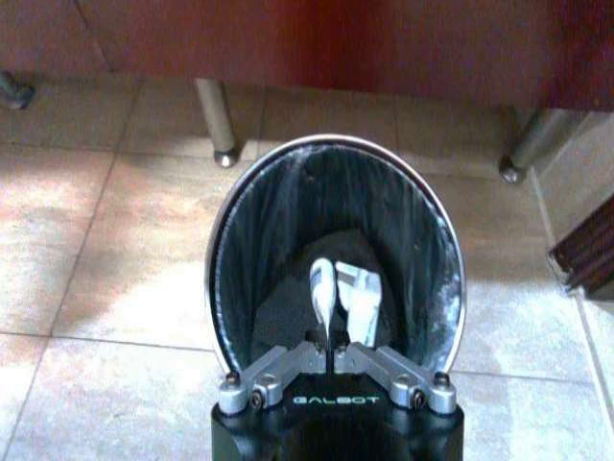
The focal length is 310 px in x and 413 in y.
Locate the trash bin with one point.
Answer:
(252, 231)

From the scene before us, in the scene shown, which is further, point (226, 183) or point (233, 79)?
point (226, 183)

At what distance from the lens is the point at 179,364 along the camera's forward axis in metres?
0.517

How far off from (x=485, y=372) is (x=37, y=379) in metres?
0.732

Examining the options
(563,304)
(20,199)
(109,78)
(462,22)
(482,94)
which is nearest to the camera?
(462,22)

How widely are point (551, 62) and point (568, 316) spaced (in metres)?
0.333

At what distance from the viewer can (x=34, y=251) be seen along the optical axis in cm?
58.9

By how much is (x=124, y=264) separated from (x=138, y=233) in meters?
0.051

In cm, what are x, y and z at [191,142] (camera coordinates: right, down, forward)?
(-26.0, -15.6, 68.8)

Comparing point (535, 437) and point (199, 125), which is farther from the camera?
point (199, 125)

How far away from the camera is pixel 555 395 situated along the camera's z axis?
49.9 cm

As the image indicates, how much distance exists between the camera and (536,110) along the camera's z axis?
0.570 metres

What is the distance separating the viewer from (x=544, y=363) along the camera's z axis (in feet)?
1.698

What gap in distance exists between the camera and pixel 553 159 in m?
0.608

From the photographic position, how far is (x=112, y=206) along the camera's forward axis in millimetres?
628

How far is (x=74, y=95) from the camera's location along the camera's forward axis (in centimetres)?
73.9

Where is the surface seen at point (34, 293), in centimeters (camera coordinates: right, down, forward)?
(-49.5, 7.6, 55.8)

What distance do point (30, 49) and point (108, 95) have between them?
11.28 inches
